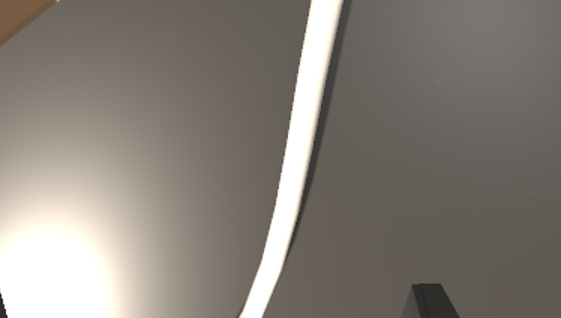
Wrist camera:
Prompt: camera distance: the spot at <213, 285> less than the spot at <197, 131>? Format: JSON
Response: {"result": false}

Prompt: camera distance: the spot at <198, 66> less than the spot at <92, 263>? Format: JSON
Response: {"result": true}

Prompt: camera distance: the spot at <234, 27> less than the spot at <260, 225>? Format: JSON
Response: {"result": true}

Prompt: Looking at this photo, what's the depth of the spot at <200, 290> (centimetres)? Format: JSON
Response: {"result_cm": 14.6}

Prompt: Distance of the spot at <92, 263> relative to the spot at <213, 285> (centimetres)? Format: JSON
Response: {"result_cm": 2.7}

